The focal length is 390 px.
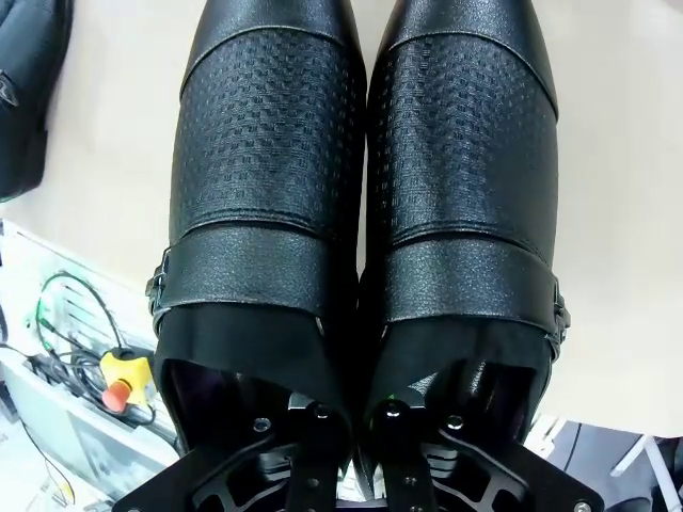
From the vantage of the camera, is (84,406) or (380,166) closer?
(380,166)

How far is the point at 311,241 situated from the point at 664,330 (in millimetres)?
295

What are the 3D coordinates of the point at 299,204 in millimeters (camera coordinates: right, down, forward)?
(-13, -17, 109)

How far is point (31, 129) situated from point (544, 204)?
1.395 ft

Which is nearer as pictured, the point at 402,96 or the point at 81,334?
the point at 402,96

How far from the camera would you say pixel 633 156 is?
0.659ft

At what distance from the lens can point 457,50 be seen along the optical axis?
0.341 feet

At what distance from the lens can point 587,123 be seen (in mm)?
203

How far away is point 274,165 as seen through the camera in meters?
0.108

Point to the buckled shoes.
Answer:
(272, 192)

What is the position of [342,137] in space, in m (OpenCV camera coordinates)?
(-0.001, -0.040, 0.117)

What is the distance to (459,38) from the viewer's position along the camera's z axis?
104 mm

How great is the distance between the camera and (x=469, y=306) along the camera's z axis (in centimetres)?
9.6

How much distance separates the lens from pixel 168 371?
0.102 m

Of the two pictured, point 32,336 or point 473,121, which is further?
point 32,336

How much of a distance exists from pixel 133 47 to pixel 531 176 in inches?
12.43

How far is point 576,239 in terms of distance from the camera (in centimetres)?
23.0
